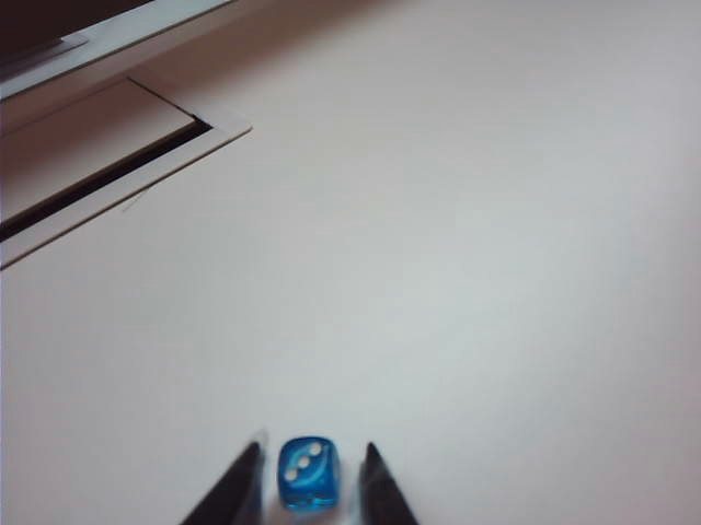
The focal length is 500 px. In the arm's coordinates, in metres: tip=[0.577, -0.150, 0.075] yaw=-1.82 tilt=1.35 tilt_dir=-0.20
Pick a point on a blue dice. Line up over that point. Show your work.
Blue dice: at (309, 475)
Spot straight below the gripper: (318, 474)
Offset right in the picture ≈ -0.002 m
Offset up in the picture ≈ 0.000 m
Picture right, in the arm's axes = (cos(yaw), sin(yaw)) = (cos(-1.82), sin(-1.82)) = (-0.247, -0.969)
Picture up, in the arm's axes = (-sin(yaw), cos(yaw)) = (0.969, -0.247)
Move = offset right × picture right + offset up × picture up = -0.002 × (-0.247, -0.969) + 0.000 × (0.969, -0.247) = (0.000, 0.002) m
Goal = tip + move = (0.577, -0.150) + (0.000, 0.002) = (0.577, -0.148) m
Distance to move = √(0.000² + 0.002²) = 0.002 m
Lined up to begin with (within 0.02 m)? 0.002 < 0.02, so yes
